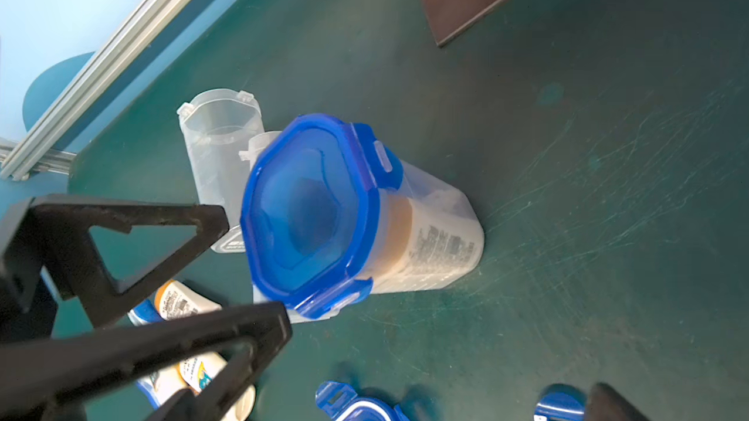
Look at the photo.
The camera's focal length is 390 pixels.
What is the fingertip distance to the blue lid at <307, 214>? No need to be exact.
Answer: About 11 cm from the blue lid at <307, 214>.
